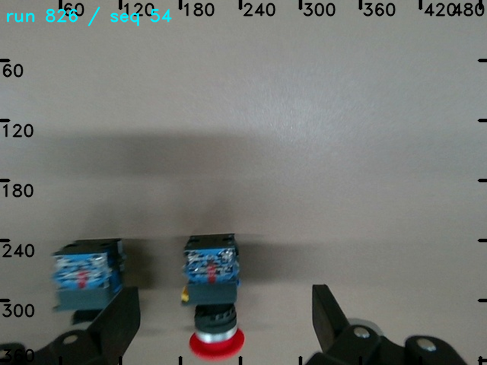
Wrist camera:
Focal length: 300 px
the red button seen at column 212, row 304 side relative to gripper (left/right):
left
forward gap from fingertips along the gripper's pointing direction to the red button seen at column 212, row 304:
3 centimetres
